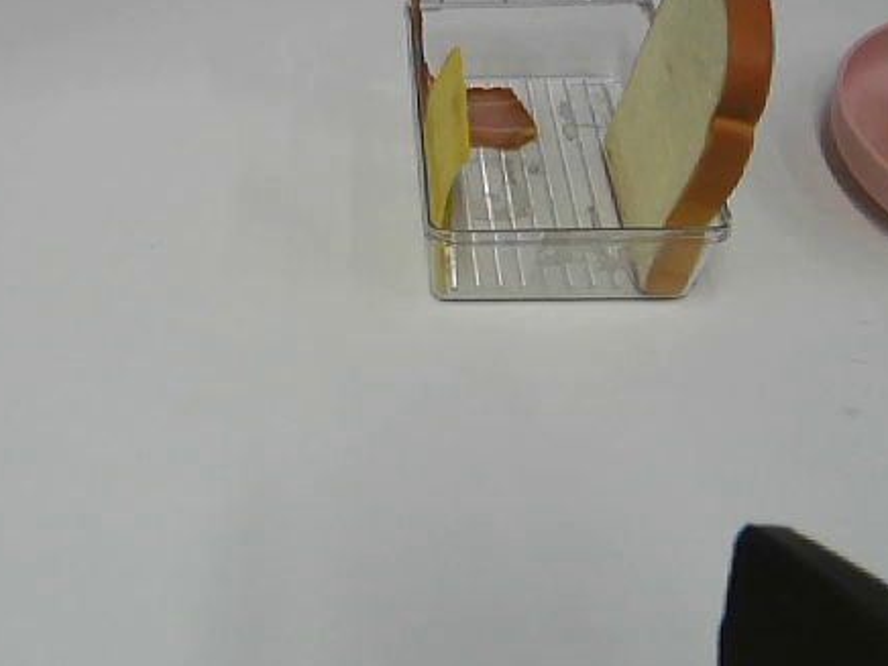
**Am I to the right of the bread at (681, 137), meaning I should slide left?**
nope

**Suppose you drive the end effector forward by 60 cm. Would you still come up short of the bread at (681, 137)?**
nope

